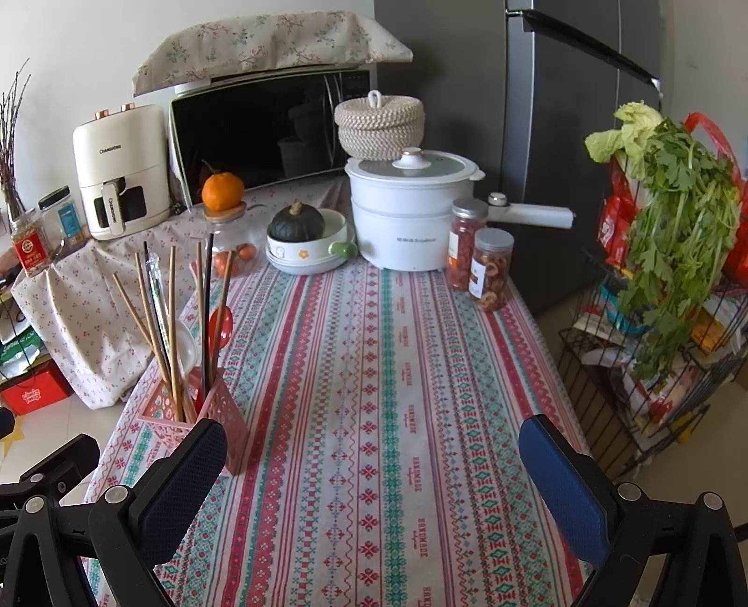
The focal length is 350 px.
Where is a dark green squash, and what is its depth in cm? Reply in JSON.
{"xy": [299, 222], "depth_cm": 60.1}
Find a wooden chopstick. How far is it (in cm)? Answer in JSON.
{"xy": [219, 329], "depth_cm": 30.2}
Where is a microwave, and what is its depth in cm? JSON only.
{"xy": [266, 127], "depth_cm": 65.3}
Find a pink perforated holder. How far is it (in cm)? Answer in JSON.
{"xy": [219, 407], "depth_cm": 31.2}
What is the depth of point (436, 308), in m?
0.550
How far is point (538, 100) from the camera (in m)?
0.552
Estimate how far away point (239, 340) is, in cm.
50.1
